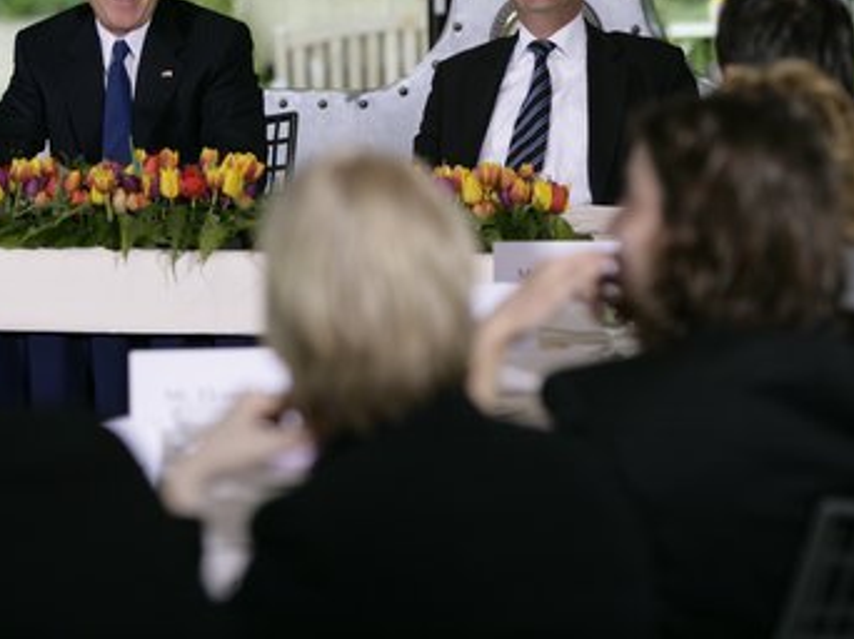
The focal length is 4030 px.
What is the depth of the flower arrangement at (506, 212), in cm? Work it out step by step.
Edge pixels: (434, 168), (578, 237)
Actual size ≈ 28.3 cm
Size in pixels = √((578 − 434)² + (237 − 168)²) = 160 px
Depth = focal length × actual size ÷ size in pixels = 4030 × 28.3 ÷ 160 = 712.8 cm
